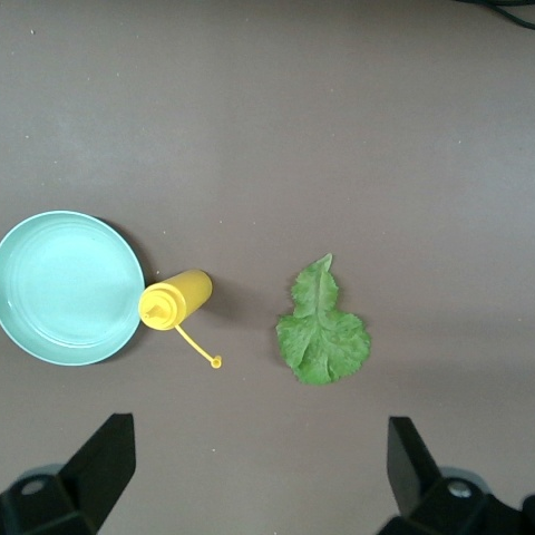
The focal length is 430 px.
Which way, left or right in the camera's view, would the green lettuce leaf move if kicked on the side turned away from the yellow squeeze bottle @ <168, 301>? -> left
If this photo were printed on thin paper and viewed through the back against a light, would the green lettuce leaf appear to the right or left of the yellow squeeze bottle @ <168, 301>? -> left
